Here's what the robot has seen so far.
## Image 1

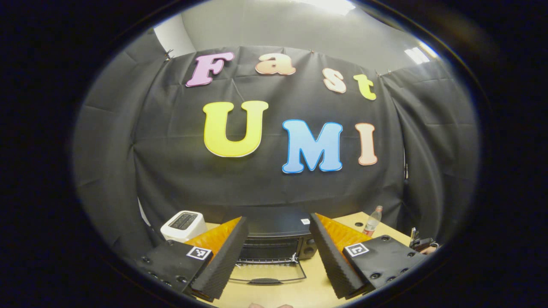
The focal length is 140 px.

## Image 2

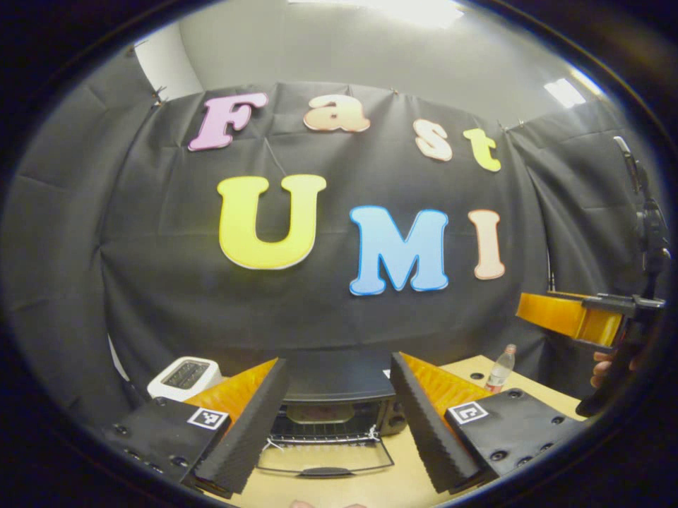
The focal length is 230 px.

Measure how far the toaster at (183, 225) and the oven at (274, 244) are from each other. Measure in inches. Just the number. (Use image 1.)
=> 15.1
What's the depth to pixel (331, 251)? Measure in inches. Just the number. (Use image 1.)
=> 2.7
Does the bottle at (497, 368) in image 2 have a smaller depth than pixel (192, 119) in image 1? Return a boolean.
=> true
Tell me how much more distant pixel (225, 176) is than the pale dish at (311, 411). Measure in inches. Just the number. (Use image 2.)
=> 9.5
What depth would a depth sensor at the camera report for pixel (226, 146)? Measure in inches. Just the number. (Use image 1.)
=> 26.3
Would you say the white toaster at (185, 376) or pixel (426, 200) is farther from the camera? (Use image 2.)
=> pixel (426, 200)
